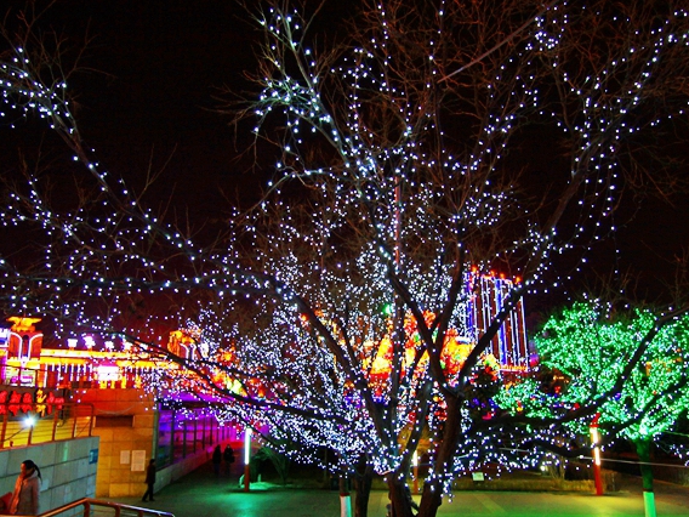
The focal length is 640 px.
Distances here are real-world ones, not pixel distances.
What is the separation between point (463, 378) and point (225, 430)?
1600 inches

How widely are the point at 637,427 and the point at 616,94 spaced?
36.9ft

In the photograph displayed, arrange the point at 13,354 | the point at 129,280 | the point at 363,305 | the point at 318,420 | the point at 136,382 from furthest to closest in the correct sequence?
the point at 13,354, the point at 136,382, the point at 363,305, the point at 318,420, the point at 129,280

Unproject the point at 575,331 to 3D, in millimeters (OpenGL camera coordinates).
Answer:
(7526, -2390, -20840)

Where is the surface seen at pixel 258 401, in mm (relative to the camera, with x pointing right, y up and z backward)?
(-824, -1378, -6227)

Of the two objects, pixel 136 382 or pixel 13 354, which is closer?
pixel 136 382

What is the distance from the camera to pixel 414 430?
6446mm

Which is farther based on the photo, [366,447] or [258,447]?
[258,447]

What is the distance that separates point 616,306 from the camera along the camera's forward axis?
65.7 feet

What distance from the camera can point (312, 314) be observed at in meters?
6.51

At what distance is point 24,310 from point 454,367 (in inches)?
597

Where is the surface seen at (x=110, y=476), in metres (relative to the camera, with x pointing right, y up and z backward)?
(-7.84, -7.32, -21.71)

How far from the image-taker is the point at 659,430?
53.2ft

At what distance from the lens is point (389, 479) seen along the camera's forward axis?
6743 millimetres

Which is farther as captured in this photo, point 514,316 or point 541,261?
point 514,316

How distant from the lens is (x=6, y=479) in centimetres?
1046

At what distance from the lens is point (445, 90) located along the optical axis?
615 centimetres

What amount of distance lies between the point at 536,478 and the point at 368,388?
2011 cm

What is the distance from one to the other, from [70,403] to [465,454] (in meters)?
13.9

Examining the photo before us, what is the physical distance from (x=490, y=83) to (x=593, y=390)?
328 centimetres

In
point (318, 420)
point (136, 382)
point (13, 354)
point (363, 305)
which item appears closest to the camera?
point (318, 420)

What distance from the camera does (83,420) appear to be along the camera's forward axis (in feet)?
65.3

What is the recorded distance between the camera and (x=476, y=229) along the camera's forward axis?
724cm
